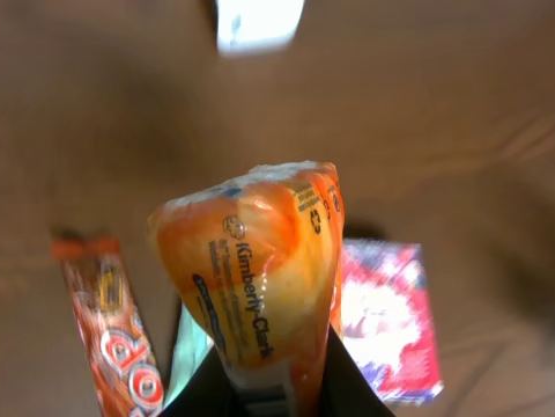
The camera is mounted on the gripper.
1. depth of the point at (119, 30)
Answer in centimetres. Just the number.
36.6
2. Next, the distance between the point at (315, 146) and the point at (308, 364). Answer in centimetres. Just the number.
34.3
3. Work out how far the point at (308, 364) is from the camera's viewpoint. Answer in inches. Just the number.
2.5
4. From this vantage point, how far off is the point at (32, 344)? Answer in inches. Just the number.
10.9
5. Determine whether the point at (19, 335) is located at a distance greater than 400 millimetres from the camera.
No.
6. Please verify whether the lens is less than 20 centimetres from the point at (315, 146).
No.
